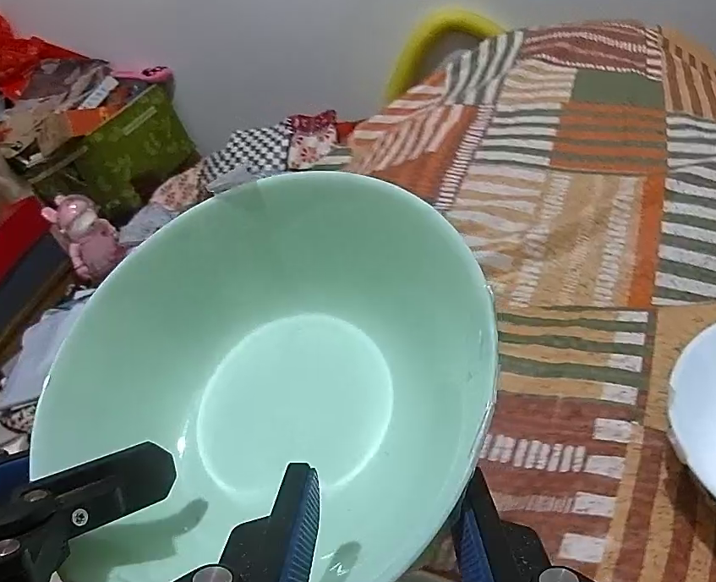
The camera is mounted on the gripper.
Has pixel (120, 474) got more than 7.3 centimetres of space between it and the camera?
Yes
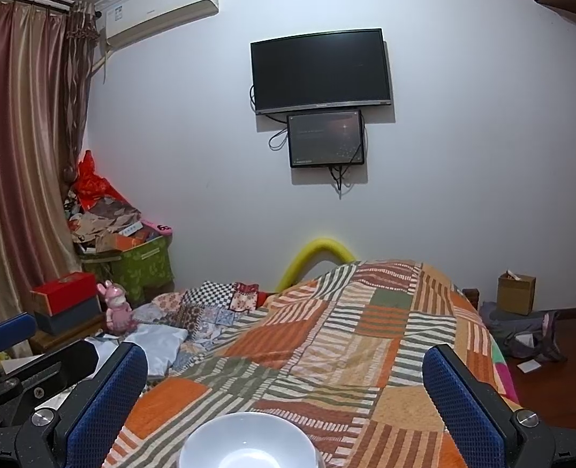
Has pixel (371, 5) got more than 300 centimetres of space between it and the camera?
No
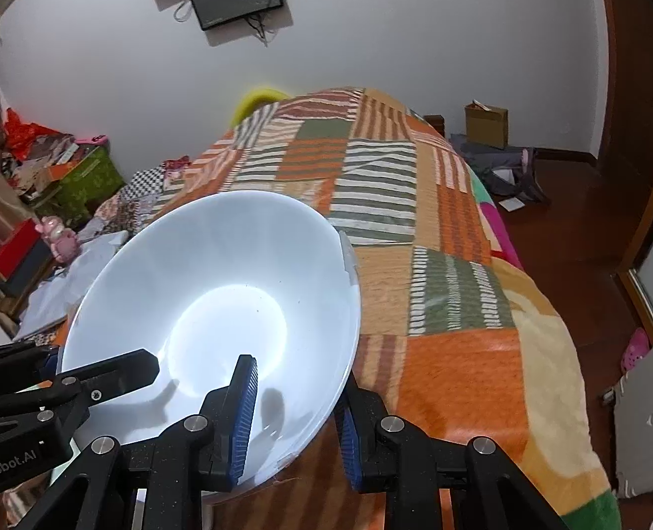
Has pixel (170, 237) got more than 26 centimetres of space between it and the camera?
No
